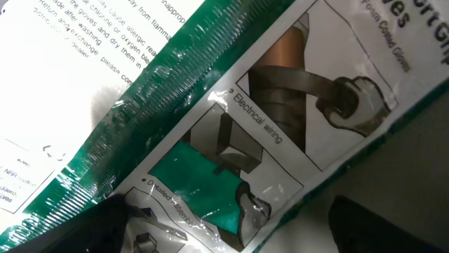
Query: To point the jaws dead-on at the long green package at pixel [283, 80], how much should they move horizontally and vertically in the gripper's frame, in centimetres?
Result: right by 2, up by 5
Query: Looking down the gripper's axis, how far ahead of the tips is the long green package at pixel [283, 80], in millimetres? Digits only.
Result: 17
